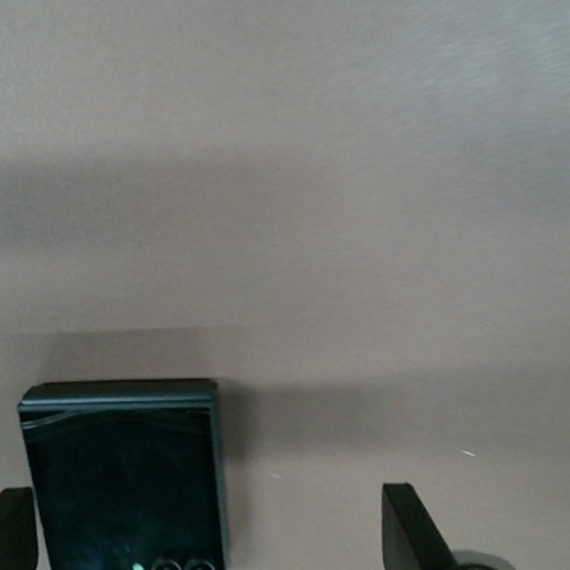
the small black squarish phone offset from gripper (L/R): left: 32 mm
the small black squarish phone observed depth: 214 mm
